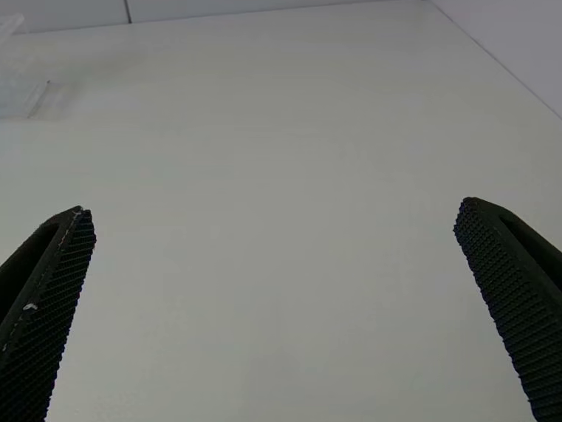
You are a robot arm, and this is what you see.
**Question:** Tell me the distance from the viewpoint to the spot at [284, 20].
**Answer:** About 69 centimeters

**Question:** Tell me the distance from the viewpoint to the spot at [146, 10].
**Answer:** About 70 centimeters

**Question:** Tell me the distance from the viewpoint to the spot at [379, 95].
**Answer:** About 51 centimeters

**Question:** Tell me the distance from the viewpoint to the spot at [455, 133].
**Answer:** About 45 centimeters

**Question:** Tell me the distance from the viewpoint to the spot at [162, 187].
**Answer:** About 39 centimeters

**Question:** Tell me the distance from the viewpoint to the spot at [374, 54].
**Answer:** About 59 centimeters

